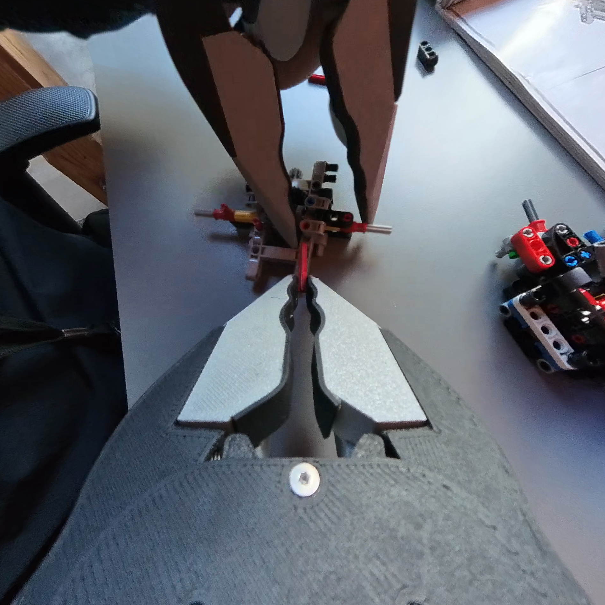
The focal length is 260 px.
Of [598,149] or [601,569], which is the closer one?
[601,569]

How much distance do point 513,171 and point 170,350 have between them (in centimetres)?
26.0

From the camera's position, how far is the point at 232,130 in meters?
0.115

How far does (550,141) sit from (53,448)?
405mm

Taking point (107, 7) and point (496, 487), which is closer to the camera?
point (496, 487)

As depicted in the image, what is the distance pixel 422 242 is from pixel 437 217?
2.2 cm

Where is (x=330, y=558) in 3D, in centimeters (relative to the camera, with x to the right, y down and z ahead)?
(0.4, 4.0, 4.0)

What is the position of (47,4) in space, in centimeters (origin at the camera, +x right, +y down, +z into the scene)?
(-16.9, -19.8, 17.2)

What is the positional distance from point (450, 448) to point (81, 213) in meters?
1.636

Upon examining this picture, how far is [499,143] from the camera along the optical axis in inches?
7.11

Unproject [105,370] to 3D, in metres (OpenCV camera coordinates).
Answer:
(-0.164, 0.057, 0.214)

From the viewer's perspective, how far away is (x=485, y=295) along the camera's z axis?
15.1 cm

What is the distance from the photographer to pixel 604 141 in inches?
6.43

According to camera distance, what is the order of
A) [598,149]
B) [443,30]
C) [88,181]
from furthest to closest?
[88,181]
[443,30]
[598,149]

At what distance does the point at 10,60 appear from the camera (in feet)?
2.193

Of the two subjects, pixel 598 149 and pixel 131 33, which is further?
pixel 131 33

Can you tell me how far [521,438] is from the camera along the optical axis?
0.128m

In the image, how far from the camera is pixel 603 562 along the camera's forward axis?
110 millimetres

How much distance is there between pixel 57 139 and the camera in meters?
0.300

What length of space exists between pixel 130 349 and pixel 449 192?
24.4 centimetres

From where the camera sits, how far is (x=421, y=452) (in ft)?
0.190

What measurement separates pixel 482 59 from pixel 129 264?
32.3cm

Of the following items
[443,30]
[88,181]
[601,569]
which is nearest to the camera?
[601,569]
